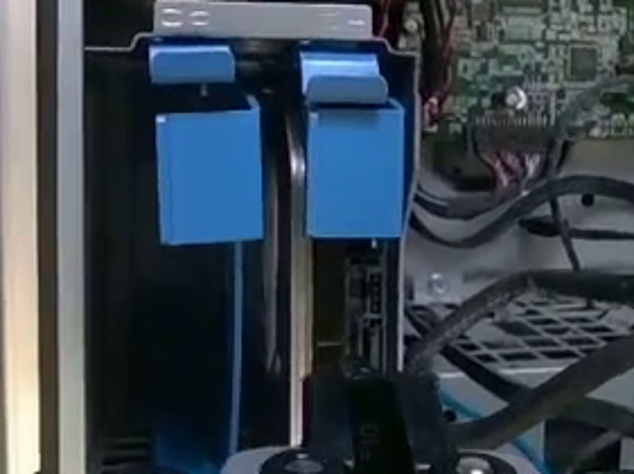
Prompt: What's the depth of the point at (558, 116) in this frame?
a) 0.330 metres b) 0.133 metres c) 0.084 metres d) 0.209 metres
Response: a)

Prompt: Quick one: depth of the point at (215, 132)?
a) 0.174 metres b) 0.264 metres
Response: a)

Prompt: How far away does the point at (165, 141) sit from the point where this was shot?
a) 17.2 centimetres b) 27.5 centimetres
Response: a)

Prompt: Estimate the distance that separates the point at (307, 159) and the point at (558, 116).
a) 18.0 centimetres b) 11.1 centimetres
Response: a)

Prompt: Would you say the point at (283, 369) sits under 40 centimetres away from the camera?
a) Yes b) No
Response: a)

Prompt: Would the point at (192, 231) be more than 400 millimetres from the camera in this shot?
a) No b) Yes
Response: a)

